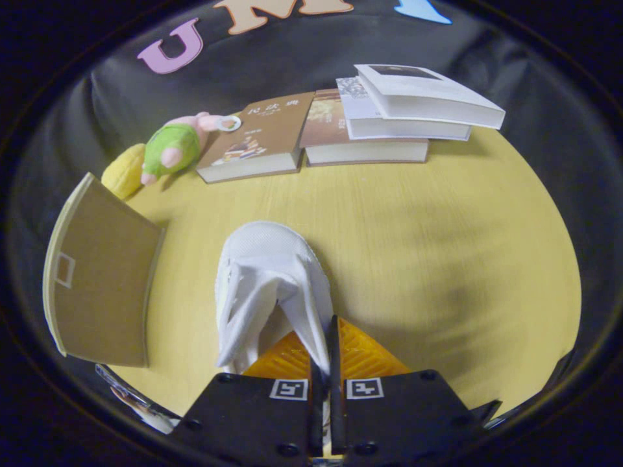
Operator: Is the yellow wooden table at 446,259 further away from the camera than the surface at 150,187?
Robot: no
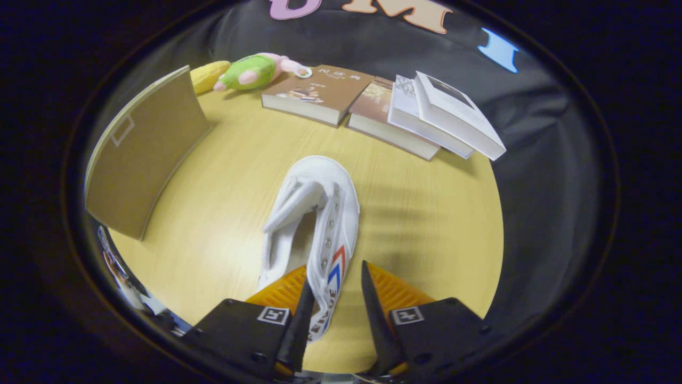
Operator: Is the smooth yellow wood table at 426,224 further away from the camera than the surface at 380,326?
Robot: yes
